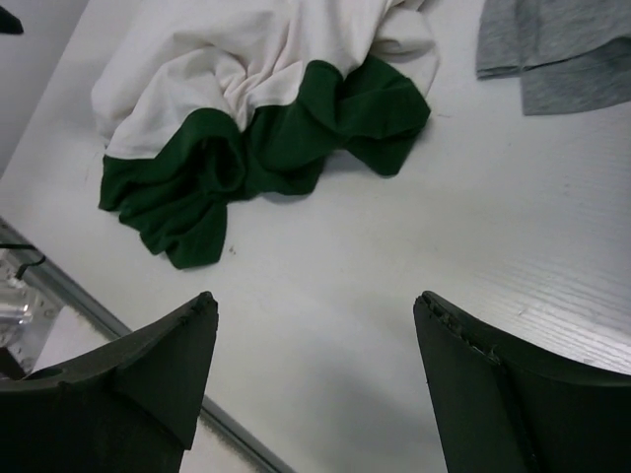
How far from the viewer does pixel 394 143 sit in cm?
27.8

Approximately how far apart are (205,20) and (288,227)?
0.585 ft

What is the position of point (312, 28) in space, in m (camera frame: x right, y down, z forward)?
(-0.006, -0.153, 0.279)

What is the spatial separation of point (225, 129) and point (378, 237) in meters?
0.147

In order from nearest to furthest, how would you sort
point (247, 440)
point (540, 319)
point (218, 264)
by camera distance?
point (540, 319) → point (247, 440) → point (218, 264)

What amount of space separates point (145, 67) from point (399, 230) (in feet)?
0.833

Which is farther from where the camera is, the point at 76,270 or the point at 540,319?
the point at 76,270

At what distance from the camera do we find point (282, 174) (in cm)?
31.2

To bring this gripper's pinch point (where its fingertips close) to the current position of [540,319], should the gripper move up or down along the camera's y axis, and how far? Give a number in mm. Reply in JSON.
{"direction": "down", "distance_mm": 22}

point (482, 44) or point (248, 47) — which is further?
point (248, 47)

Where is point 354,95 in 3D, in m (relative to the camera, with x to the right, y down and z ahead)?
(0.024, -0.102, 0.274)

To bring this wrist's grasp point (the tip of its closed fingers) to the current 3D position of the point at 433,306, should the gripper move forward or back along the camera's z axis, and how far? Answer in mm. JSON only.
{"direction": "back", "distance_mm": 23}

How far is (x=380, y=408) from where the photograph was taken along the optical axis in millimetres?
246

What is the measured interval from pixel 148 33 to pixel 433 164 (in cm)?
26.3

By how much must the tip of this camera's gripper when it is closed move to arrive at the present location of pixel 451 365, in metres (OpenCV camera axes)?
(0.039, 0.012, -0.041)

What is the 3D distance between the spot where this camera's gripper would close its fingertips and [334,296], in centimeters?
13.6

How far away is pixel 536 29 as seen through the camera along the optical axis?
0.240 metres

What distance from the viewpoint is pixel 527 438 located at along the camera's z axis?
0.069m

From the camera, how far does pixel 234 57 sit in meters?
0.325

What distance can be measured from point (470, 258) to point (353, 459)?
14.8 centimetres

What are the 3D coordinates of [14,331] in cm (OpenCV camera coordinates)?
(-36.2, 10.9, 45.4)

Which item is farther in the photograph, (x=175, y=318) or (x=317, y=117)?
(x=317, y=117)

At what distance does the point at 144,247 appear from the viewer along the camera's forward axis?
406mm

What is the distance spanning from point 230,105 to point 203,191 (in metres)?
0.084

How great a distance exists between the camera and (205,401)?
12.41 inches

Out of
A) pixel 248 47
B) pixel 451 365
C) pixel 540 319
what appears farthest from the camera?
pixel 248 47

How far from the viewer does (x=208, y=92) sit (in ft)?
1.036
